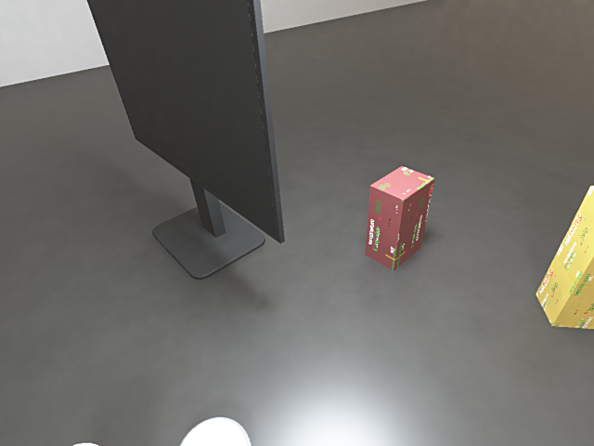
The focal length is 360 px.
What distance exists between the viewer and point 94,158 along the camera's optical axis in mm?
1117

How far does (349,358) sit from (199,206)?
42.4 centimetres

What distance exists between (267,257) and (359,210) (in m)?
0.248

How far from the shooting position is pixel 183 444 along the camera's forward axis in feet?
1.337

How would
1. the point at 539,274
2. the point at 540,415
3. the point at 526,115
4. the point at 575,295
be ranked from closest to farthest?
the point at 540,415 → the point at 575,295 → the point at 539,274 → the point at 526,115

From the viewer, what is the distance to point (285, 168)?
991mm

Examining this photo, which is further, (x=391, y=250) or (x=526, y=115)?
(x=526, y=115)

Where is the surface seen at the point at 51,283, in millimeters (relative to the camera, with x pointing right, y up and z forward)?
(-468, -116, 680)

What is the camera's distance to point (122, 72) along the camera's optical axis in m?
0.701

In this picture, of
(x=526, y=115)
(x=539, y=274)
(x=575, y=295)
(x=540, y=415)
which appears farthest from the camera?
(x=526, y=115)

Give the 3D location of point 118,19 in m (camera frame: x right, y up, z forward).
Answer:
(-0.300, 0.341, 0.600)

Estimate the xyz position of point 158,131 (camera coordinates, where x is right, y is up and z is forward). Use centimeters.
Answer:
(-27.1, 17.8, 69.6)

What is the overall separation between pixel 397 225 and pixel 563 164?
2.082 ft

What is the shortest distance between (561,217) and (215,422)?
77.0 centimetres

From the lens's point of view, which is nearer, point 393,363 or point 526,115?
point 393,363

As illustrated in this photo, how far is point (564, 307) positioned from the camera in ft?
1.691

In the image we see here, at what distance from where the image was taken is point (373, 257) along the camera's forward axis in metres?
0.678

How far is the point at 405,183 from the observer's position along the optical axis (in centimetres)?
59.7

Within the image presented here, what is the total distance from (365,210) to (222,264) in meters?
0.342

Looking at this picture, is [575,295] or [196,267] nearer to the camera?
[575,295]

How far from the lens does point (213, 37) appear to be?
0.408 metres

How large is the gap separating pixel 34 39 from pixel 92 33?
28.9cm

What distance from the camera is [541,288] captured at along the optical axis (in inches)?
22.66
